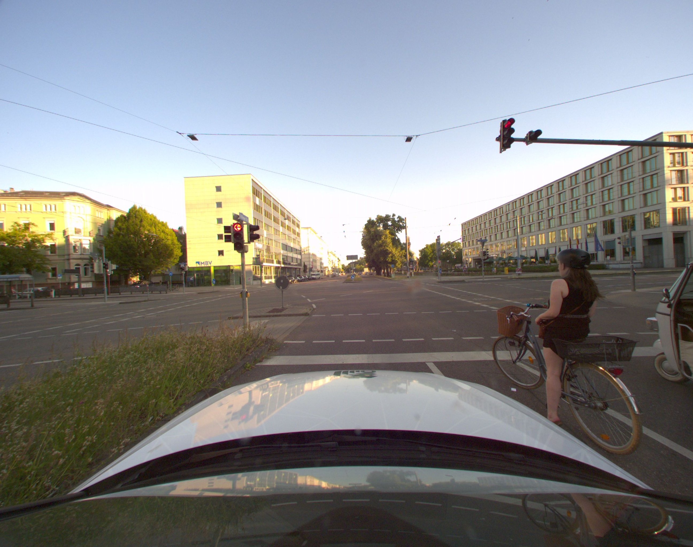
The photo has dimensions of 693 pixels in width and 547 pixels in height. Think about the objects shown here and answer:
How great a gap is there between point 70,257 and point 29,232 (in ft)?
18.8

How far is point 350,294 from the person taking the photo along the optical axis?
1841cm

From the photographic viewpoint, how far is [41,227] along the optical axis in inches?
1707

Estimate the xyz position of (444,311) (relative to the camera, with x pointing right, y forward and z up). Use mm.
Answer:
(3631, 10143, -1509)

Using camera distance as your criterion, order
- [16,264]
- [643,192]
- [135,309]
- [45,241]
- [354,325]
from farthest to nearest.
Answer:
[643,192] → [45,241] → [16,264] → [135,309] → [354,325]

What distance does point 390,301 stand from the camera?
44.7ft

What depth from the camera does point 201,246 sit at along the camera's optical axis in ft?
176

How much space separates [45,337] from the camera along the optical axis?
350 inches

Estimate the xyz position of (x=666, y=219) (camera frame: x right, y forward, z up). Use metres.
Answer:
(53.35, 43.86, 8.83)

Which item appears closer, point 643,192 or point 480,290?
point 480,290

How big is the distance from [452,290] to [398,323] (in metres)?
11.7

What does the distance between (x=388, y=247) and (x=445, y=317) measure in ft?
163

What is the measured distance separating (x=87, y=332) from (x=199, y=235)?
50.6m

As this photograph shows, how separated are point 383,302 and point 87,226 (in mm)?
59487

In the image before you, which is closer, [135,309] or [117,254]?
[135,309]

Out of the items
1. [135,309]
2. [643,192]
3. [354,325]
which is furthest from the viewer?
[643,192]

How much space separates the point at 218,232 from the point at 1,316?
39602mm

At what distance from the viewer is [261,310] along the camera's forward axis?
37.6 ft

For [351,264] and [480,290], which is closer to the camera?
[480,290]

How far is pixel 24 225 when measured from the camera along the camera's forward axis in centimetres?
3856

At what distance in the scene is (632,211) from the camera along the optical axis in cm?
4918

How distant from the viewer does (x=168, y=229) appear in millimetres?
52058

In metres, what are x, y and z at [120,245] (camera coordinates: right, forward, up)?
(-38.43, 43.23, 4.39)
